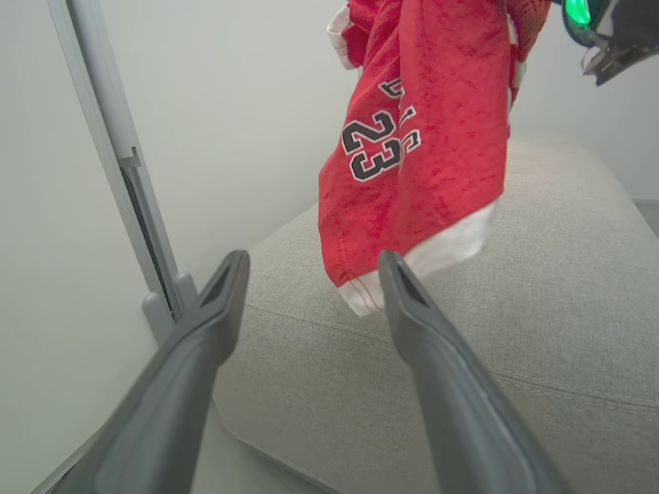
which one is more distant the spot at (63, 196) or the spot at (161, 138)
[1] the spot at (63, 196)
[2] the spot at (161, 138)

[2]

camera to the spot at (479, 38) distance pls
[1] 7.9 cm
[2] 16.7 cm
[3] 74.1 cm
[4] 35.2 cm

[2]

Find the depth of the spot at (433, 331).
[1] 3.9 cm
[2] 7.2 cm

[2]

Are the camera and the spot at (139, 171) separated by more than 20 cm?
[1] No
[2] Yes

[2]

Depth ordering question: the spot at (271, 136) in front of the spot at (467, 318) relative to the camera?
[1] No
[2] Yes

[1]

